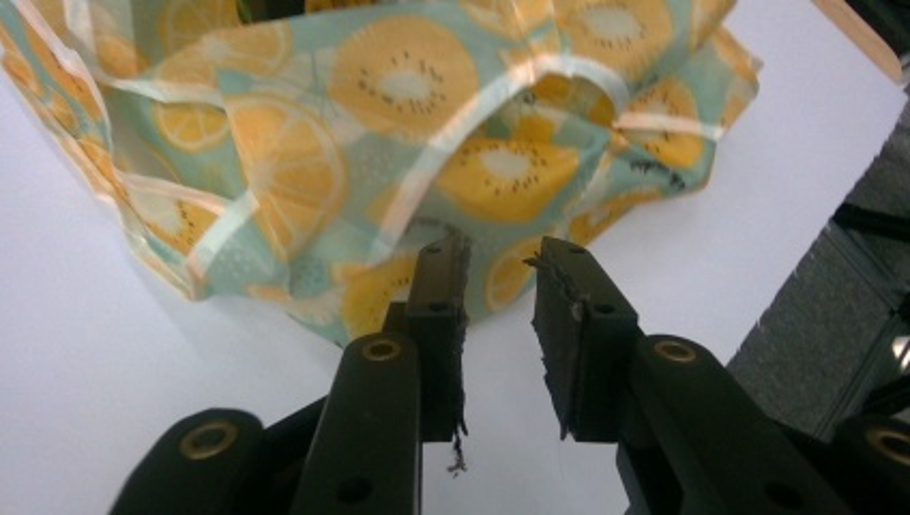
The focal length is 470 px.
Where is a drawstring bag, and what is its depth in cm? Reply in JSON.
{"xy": [295, 144], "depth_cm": 13.6}
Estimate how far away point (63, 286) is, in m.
0.172
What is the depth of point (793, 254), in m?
0.261
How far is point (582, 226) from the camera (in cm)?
19.2
